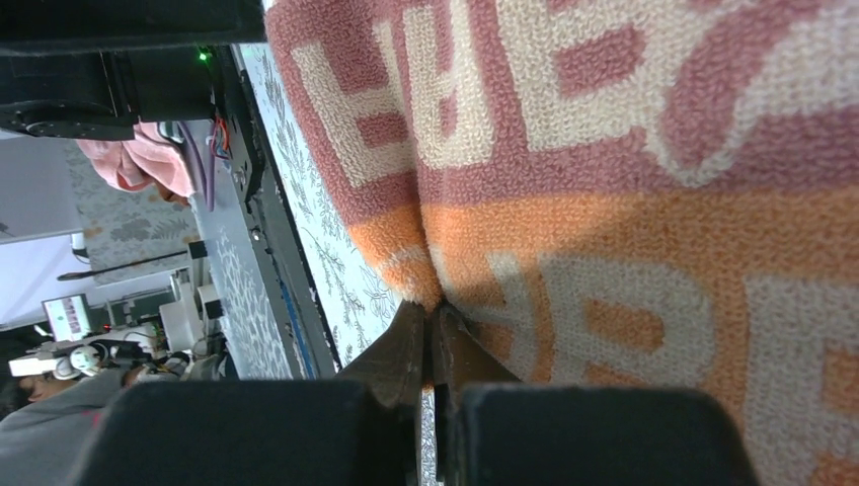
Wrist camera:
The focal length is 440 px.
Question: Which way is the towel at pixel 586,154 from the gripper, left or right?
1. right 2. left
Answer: 1

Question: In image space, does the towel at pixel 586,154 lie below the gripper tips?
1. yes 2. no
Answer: 2

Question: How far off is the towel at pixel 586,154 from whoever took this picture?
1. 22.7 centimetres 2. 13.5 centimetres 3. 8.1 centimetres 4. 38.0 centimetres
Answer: 3

